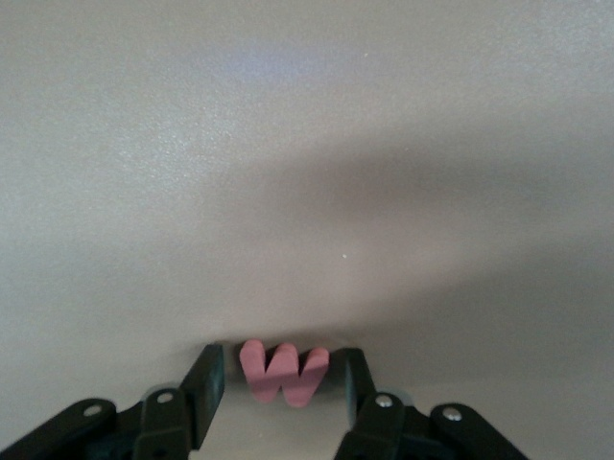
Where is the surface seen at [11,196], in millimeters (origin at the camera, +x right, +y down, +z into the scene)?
(-123, -14, 152)

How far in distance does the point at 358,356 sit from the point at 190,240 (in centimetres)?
8.1

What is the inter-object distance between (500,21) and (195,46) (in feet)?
0.356

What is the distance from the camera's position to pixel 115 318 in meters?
0.158

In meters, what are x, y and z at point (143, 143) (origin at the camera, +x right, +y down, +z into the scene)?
(-0.064, -0.034, 0.143)

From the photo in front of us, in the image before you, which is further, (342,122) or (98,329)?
(98,329)

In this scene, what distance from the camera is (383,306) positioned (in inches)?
5.84

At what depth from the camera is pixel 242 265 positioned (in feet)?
0.490

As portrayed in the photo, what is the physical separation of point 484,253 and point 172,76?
0.136m

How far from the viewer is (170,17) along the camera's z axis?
13.5cm

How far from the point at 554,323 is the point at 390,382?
0.225 feet

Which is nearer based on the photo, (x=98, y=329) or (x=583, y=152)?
(x=583, y=152)

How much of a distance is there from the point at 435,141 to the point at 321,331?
3.39 inches

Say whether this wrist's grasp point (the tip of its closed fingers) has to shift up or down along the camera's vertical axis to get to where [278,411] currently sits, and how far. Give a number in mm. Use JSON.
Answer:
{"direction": "down", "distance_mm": 19}

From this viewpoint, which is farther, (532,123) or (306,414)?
(306,414)

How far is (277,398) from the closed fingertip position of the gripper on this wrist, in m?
0.013

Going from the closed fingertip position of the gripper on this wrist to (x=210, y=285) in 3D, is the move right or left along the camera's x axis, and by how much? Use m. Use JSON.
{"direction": "left", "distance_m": 0.030}

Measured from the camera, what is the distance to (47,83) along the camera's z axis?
142 millimetres

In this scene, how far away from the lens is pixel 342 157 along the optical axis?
5.47 inches

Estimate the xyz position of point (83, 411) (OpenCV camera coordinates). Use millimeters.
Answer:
(-65, 52, 105)

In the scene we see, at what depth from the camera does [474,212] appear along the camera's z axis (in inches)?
5.48

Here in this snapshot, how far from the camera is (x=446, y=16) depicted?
12.8 cm

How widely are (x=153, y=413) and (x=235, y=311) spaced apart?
5.2cm

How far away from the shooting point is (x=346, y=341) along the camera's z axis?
0.500 ft

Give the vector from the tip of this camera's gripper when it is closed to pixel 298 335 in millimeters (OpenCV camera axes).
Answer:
(6, -17, -11)
